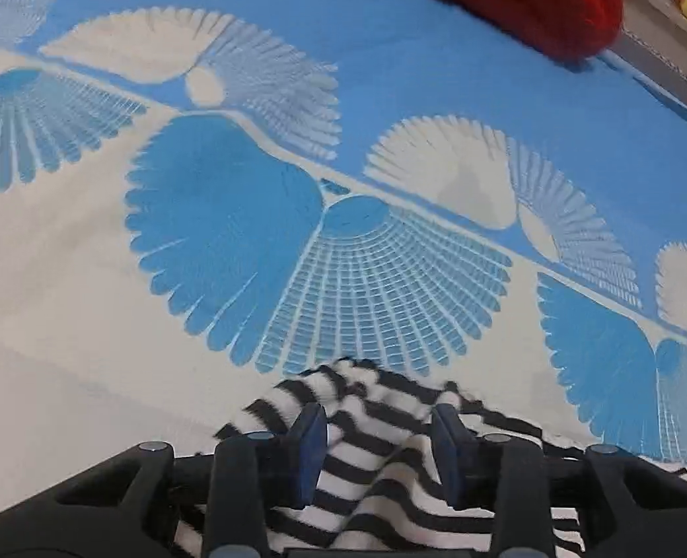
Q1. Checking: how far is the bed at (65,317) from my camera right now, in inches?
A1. 8.8 inches.

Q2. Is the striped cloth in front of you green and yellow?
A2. No, the striped cloth is black and white.

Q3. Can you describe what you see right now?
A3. I see a black-and-white striped piece of cloth near my gripper, lying on a blue and white fabric with fan-shaped patterns, with something red at the top edge.

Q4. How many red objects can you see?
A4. I can see one red object.

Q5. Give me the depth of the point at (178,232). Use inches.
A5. 10.8 inches.

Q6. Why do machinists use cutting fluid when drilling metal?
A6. It cools and lubricates the drill bit, which reduces wear and helps it cut cleanly.

